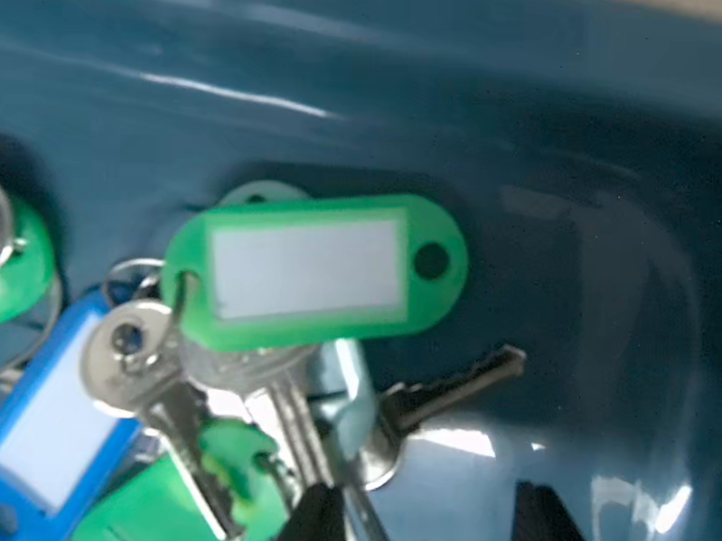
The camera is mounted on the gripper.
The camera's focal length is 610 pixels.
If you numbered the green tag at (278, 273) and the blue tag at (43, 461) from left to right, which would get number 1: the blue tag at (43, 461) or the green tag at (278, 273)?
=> The blue tag
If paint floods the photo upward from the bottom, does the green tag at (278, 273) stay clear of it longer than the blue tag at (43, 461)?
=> Yes
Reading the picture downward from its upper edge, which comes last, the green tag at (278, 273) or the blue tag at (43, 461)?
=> The blue tag
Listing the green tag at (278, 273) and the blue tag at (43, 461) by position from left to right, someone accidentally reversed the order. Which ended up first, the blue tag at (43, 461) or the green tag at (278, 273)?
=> The green tag
